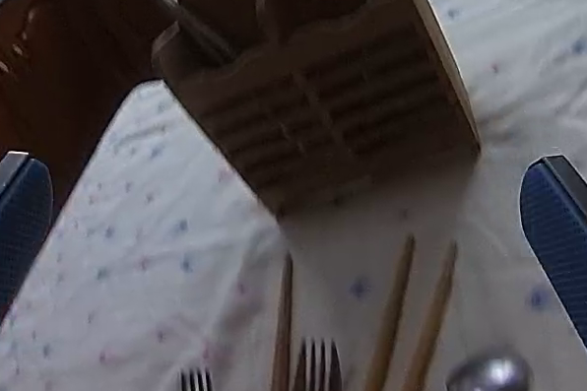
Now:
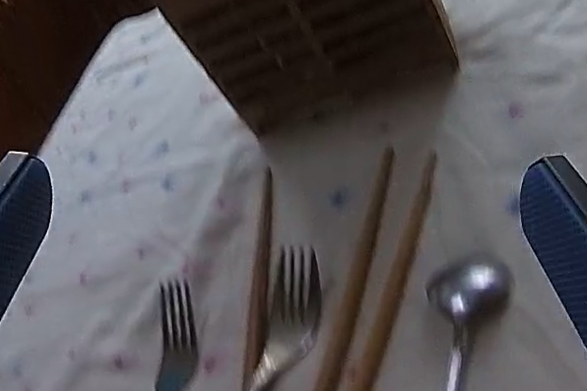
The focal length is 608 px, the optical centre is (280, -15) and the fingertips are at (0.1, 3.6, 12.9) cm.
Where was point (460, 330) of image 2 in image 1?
out of view
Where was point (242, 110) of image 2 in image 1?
[262, 195]
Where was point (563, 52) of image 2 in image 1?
[586, 136]
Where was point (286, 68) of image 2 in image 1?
[306, 153]
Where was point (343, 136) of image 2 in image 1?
[363, 221]
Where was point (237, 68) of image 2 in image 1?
[257, 154]
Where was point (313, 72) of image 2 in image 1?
[333, 157]
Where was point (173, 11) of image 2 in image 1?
[191, 101]
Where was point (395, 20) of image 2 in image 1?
[414, 109]
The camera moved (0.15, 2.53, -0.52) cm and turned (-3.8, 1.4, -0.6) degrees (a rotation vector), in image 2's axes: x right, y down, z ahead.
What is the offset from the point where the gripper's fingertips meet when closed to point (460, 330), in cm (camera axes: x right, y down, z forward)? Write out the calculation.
Match in image 1: out of view, so can't triangulate
Depth ≈ 19.1 cm
Right of the camera ≈ 6.6 cm
Down from the camera ≈ 12.7 cm
Offset = (right, down, depth) - fingertips = (6.6, 12.7, 19.1) - (0.1, 3.6, 12.9) = (6.5, 9.1, 6.2) cm
Would the fingertips close on that exact spot? no
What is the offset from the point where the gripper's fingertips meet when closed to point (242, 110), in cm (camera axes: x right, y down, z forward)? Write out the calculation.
Match in image 1: (262, 195)
Lens distortion: too large to triangulate
Depth ≈ 35.0 cm
Right of the camera = (x - centre x) * depth / focal length = (242 - 280) * 35.0 / 608 = -2.2 cm
Down from the camera = (y - centre y) * depth / focal length = (110 - (-15)) * 35.0 / 608 = 7.2 cm
Offset = (right, down, depth) - fingertips = (-2.2, 7.2, 35.0) - (0.1, 3.6, 12.9) = (-2.3, 3.6, 22.1) cm
Would the fingertips close on that exact spot? no
